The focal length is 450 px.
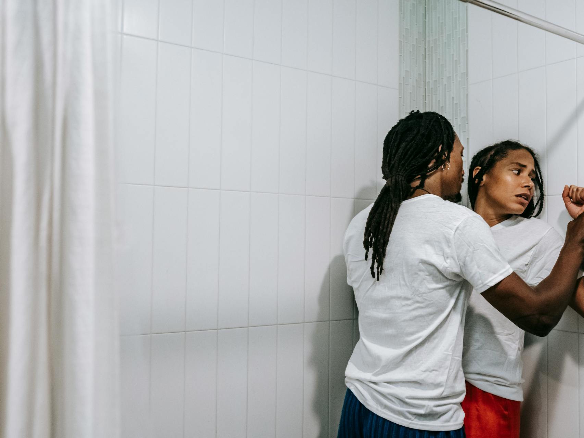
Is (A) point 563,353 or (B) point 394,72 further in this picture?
(B) point 394,72

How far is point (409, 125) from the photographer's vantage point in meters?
1.19

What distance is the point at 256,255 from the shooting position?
1.32 meters

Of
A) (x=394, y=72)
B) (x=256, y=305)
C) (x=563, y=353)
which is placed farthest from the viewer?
(x=394, y=72)

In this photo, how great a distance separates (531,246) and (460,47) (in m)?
0.71

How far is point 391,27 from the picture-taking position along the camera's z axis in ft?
5.31

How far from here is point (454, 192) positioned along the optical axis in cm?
117

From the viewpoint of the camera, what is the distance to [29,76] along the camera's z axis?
48 cm

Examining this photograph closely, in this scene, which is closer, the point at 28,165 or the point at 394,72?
the point at 28,165

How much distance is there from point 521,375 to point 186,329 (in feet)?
2.85

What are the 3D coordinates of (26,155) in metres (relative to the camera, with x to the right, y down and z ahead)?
(-0.27, -0.07, 0.47)

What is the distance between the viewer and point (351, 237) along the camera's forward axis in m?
1.26

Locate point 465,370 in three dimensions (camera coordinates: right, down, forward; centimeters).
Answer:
(45, 40, 118)

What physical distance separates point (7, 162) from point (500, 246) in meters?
1.10

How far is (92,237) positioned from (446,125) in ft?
3.10

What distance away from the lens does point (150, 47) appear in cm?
119

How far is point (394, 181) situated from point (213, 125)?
0.52 m

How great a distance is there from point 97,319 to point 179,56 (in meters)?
0.91

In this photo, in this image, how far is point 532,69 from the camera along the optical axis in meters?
1.18

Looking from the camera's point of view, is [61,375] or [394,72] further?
[394,72]

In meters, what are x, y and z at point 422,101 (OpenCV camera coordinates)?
(0.48, -0.43, 1.64)

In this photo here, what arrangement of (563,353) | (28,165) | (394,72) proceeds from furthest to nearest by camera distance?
(394,72), (563,353), (28,165)

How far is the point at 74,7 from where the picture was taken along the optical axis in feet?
1.68
